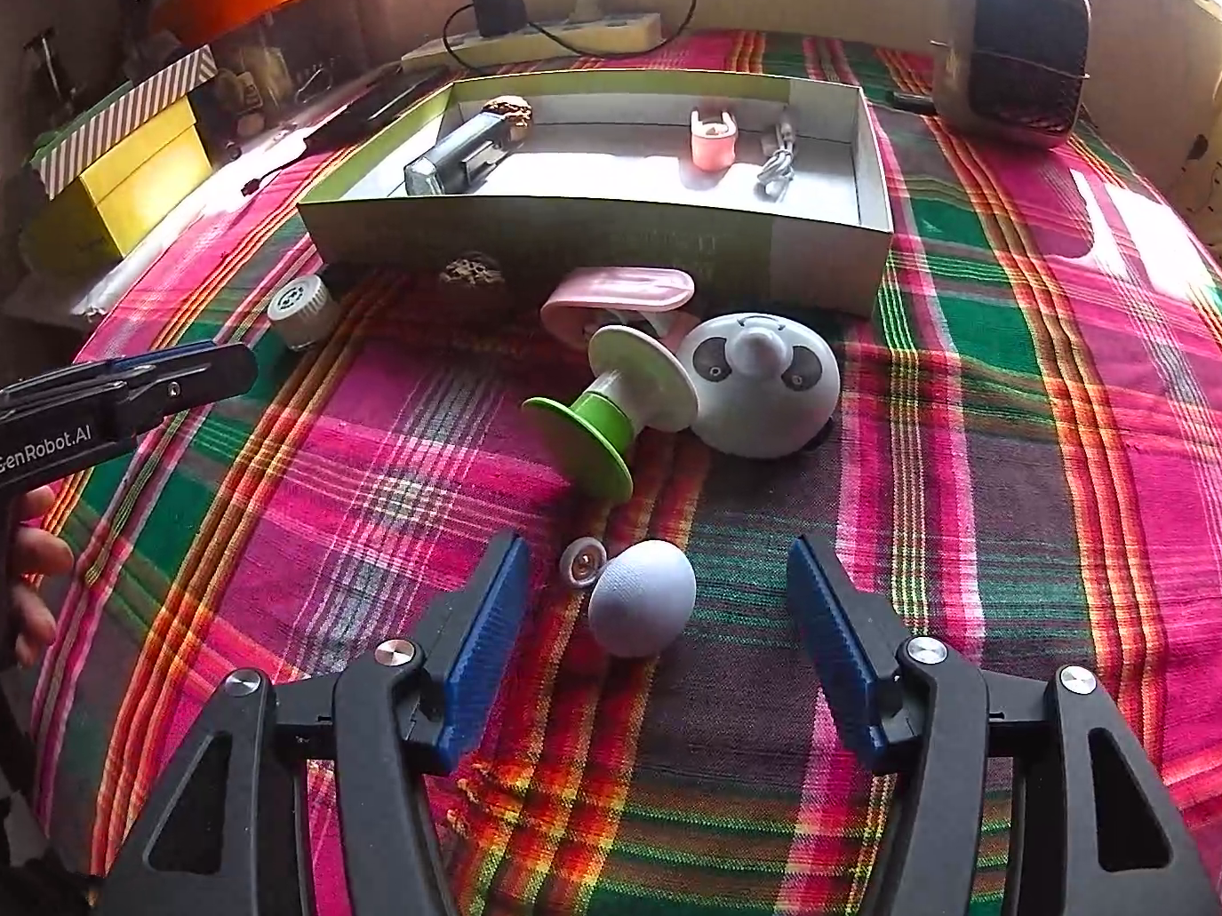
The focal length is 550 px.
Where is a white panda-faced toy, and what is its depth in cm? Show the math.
Pixel: (763, 374)
Endpoints: (748, 312), (776, 457)
Size in pixels = sqrt((776 - 748)^2 + (457 - 312)^2) = 148 px
Actual size ≈ 4.0 cm
Distance from the camera = focal length * actual size / size in pixels = 550 * 4.0 / 148 = 14.9 cm
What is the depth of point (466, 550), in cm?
13.2
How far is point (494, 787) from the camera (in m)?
0.094
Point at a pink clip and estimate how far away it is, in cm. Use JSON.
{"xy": [595, 298], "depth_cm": 15.5}
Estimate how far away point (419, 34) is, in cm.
52.2
